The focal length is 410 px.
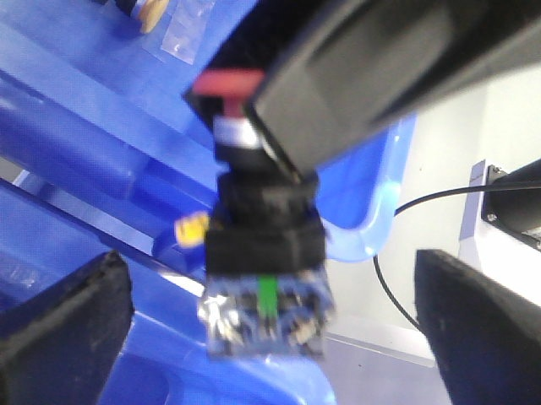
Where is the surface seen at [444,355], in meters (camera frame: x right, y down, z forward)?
(0.038, 0.038, 0.093)

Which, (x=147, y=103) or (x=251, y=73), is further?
(x=147, y=103)

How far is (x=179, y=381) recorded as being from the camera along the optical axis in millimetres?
266

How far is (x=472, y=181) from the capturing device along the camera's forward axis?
536 mm

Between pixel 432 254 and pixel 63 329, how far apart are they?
7.8 centimetres

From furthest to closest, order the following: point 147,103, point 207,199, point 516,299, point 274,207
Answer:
point 147,103, point 207,199, point 274,207, point 516,299

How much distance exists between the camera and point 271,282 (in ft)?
0.36

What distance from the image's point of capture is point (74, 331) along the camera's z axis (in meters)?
0.07

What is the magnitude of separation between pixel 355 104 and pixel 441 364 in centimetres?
6.2

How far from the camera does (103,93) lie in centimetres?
15.3

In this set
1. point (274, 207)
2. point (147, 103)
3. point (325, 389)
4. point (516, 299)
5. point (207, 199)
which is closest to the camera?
point (516, 299)

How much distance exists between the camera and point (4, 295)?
22.7 cm

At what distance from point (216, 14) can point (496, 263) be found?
409 millimetres

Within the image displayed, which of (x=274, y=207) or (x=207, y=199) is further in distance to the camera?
(x=207, y=199)

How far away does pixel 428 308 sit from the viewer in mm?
98

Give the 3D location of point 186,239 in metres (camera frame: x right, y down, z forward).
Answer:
(-0.024, 0.015, 0.115)

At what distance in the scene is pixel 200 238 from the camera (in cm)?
11.5

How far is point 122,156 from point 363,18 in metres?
0.12

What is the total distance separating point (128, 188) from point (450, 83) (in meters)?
0.13

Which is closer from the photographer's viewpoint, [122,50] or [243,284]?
[243,284]

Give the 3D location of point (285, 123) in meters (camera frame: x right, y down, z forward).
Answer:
(0.003, -0.013, 0.088)

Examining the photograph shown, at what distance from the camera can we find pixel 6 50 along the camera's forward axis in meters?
0.14

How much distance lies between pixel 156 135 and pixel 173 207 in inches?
2.75
